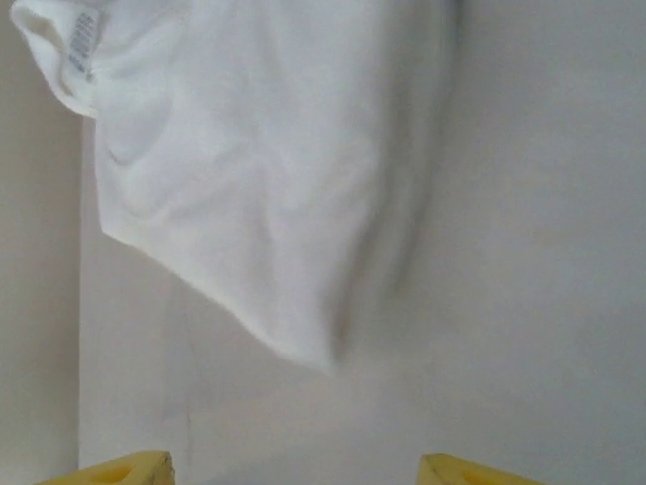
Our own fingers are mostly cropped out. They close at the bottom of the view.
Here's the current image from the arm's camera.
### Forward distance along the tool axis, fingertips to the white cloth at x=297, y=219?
roughly 76 millimetres

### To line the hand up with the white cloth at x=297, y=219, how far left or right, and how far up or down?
1 millimetre to the right, then 26 millimetres up

